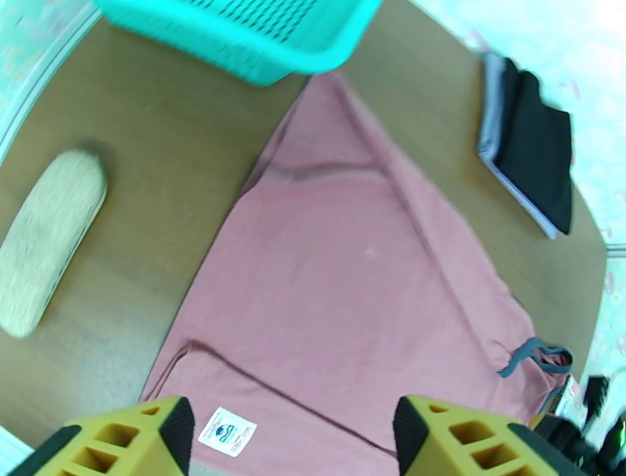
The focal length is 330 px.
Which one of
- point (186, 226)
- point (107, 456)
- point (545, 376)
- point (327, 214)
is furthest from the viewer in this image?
point (545, 376)

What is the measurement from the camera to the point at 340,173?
0.968 feet

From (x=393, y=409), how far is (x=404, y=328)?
92 mm

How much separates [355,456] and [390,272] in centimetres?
20.2

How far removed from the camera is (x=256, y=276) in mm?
269

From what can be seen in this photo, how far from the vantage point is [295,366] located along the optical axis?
0.28 m

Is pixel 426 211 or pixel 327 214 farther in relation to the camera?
pixel 426 211

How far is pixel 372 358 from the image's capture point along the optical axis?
30.2 cm

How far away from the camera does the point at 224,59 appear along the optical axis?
0.24 meters

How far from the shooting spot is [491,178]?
1.195 ft

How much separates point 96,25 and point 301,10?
0.725ft

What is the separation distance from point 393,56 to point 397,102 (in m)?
0.07

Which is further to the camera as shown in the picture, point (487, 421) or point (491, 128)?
point (491, 128)

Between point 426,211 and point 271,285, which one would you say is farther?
point 426,211

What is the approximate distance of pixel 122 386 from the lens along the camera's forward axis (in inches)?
9.07

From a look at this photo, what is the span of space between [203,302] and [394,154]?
9.03 inches

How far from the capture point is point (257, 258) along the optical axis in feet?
0.89

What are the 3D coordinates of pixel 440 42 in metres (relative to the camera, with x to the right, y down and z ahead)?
(0.195, -0.281, 0.351)

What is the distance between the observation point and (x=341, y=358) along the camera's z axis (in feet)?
0.96

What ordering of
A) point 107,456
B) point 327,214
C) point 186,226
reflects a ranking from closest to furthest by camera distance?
point 107,456, point 186,226, point 327,214

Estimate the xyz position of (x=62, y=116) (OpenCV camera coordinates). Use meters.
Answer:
(-0.211, -0.117, 0.216)

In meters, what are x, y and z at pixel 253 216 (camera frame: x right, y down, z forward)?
(-0.037, -0.025, 0.270)

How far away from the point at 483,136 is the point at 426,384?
310 millimetres
